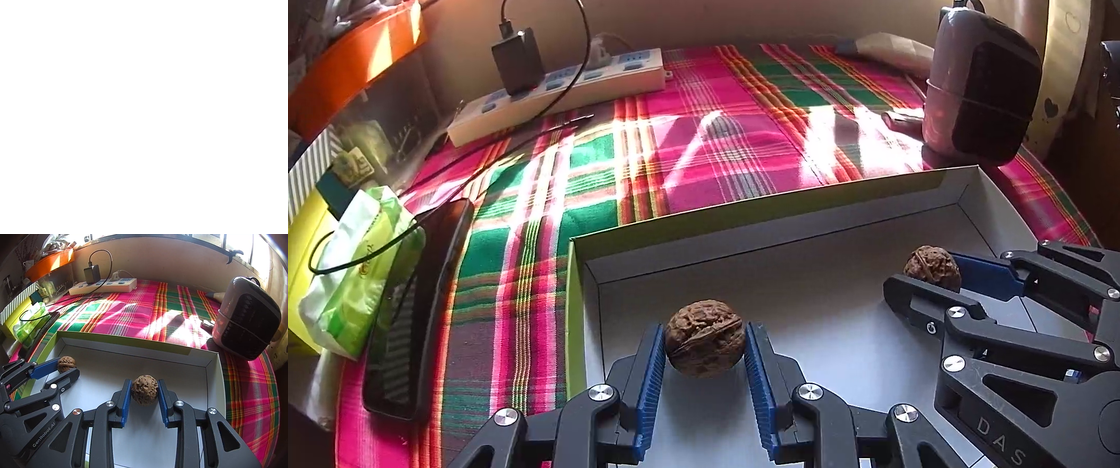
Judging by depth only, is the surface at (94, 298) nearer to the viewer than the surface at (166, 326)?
no

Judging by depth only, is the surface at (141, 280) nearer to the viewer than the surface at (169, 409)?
no

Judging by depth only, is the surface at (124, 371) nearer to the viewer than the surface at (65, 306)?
yes

